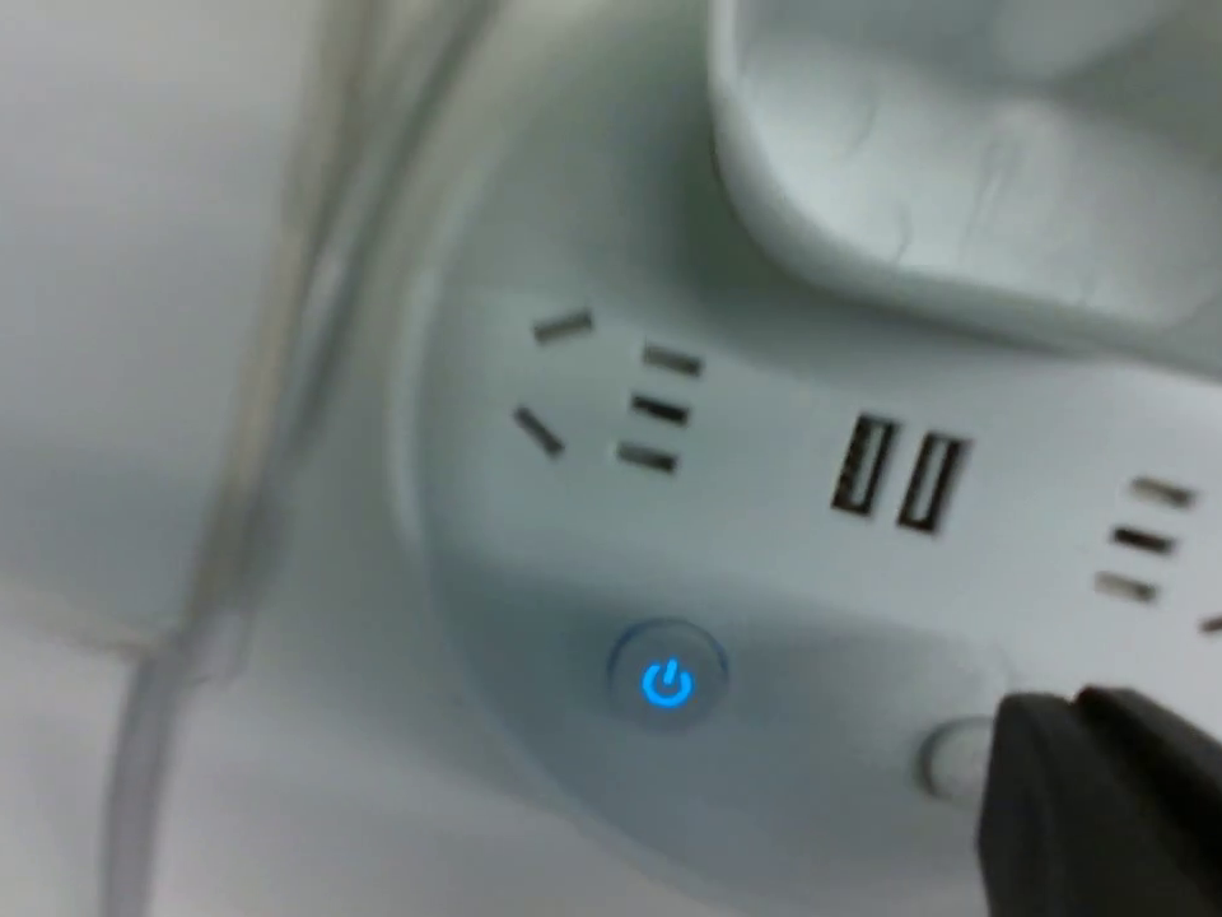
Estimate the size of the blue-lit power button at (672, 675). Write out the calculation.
Actual size ~ 1.5 cm
Edges: (610, 675), (727, 675)
Size in pixels = 727 - 610 = 117 px
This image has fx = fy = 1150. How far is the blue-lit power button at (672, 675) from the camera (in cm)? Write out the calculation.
Distance from the camera = focal length * actual size / size in pixels = 1150 * 1.5 / 117 = 14.7 cm
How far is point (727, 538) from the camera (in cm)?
14.5
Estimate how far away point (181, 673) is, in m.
0.186
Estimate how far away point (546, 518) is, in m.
0.146
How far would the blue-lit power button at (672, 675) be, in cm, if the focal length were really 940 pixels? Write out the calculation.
Distance from the camera = focal length * actual size / size in pixels = 940 * 1.5 / 117 = 12.1 cm
